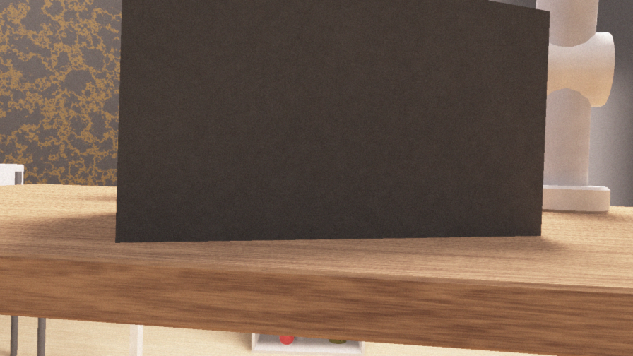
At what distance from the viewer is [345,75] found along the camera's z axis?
319 mm

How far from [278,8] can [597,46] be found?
522 millimetres

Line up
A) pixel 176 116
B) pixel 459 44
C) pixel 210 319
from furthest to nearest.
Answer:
1. pixel 459 44
2. pixel 176 116
3. pixel 210 319

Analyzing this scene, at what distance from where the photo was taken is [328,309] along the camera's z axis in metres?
0.216

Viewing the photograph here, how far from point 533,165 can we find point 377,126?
132 millimetres

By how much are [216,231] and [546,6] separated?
583 mm

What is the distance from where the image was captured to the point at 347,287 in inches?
8.44

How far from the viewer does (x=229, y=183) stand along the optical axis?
11.65 inches

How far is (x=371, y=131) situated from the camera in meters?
0.326

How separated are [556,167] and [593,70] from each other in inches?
5.22

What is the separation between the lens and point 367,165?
326 millimetres

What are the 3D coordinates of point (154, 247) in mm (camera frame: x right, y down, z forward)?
(-86, 37, 264)

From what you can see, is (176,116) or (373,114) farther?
(373,114)

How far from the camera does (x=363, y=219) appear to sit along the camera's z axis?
32.6cm

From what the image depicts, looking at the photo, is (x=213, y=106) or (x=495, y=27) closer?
(x=213, y=106)

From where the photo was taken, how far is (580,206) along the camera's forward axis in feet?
2.085

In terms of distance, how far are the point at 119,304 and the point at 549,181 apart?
604mm

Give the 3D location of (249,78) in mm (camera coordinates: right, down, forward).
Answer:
(-40, -60, 298)

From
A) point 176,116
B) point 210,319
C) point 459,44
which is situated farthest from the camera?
point 459,44

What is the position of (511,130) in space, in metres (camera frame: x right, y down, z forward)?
(0.143, -0.035, 0.364)

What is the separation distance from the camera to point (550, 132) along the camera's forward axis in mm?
670

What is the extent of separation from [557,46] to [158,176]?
584 mm
